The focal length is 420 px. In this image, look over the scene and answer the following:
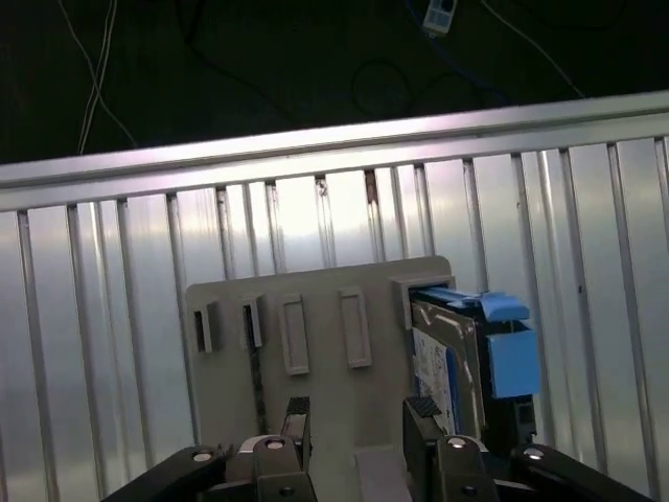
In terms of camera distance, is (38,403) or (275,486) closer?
(275,486)

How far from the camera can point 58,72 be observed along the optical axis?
1.17 m

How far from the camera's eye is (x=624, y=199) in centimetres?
33.3

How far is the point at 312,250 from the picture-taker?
0.33 m

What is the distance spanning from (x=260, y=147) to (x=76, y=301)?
0.19m

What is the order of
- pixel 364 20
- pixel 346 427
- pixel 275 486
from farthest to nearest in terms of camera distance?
pixel 364 20 → pixel 346 427 → pixel 275 486

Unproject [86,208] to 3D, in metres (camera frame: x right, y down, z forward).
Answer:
(-0.196, -0.038, 0.329)

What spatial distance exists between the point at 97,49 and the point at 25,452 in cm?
120.8

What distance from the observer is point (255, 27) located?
1.17 meters

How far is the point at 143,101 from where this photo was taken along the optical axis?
3.841ft

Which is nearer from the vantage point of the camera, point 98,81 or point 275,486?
point 275,486

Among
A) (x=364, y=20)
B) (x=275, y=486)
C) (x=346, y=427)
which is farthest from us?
(x=364, y=20)

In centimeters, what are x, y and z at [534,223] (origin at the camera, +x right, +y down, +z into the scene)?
(16.4, -2.6, 33.3)

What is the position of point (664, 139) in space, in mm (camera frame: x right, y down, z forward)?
(271, -95, 335)

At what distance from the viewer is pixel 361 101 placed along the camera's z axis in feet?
3.84

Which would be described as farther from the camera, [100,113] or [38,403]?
[100,113]

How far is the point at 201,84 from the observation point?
117.1 centimetres

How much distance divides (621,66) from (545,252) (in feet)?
3.94

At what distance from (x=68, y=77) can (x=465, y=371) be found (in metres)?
1.40

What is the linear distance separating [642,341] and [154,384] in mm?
393

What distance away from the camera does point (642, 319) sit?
331 millimetres

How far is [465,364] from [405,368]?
0.14 m

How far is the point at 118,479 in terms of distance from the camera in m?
0.33
